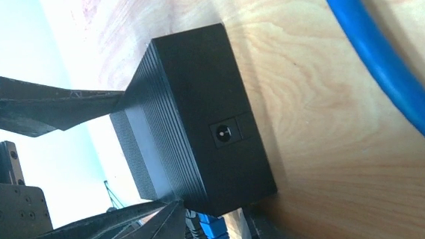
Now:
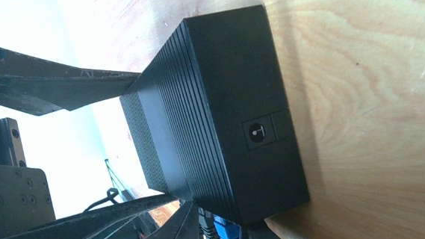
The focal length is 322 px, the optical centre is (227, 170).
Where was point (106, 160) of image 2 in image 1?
[105, 181]
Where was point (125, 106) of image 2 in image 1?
[115, 123]
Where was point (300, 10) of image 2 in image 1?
[249, 23]
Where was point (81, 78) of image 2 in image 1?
[70, 98]
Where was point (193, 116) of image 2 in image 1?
[168, 123]
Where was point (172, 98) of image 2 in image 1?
[151, 110]
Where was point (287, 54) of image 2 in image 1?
[244, 62]
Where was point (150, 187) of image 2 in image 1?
[142, 196]
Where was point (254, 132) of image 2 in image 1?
[221, 133]
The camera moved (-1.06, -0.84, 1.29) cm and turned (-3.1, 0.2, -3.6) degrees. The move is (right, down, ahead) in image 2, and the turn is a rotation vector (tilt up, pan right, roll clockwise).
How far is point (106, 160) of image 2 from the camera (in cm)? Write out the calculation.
Same point in image 1: (105, 181)
Lens distortion: small
Corrected for the turn = (105, 181) rotated by (3.1, -0.2, 3.6) degrees = (104, 156)
Shift in y = 156 - 160 = -4 px, too small to triangulate
Depth ≈ 76.5 cm
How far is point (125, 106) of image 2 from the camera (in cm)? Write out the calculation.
Same point in image 1: (115, 123)
Lens distortion: small
Corrected for the turn = (115, 123) rotated by (3.1, -0.2, 3.6) degrees = (116, 98)
Shift in x = 116 - 125 = -9 px, too small to triangulate
Depth ≈ 20.6 cm
